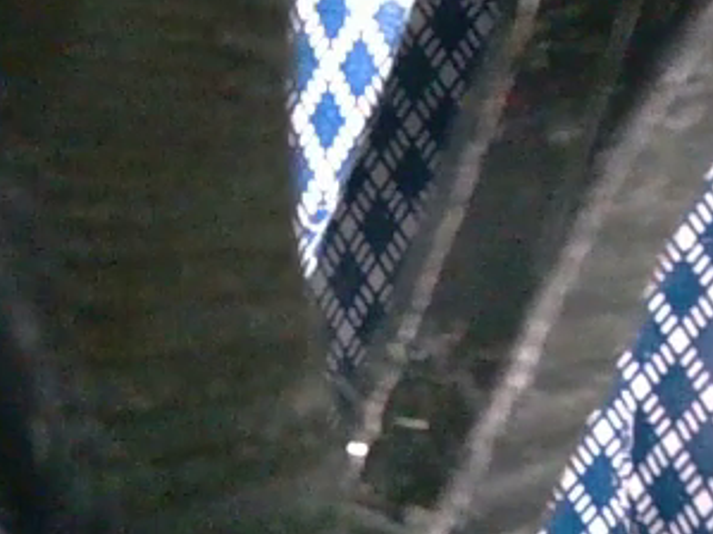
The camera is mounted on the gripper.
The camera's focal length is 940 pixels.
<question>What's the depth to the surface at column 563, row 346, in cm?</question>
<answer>It's about 4 centimeters away.</answer>
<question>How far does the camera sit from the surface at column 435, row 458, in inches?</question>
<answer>Roughly 2 inches.</answer>
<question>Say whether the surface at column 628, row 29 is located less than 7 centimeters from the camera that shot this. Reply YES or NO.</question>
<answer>YES</answer>
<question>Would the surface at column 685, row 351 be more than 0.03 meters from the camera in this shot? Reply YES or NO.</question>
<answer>YES</answer>
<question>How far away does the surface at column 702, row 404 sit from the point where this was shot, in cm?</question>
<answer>Roughly 5 centimeters.</answer>
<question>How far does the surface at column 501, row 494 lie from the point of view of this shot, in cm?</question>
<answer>Depth: 4 centimeters.</answer>
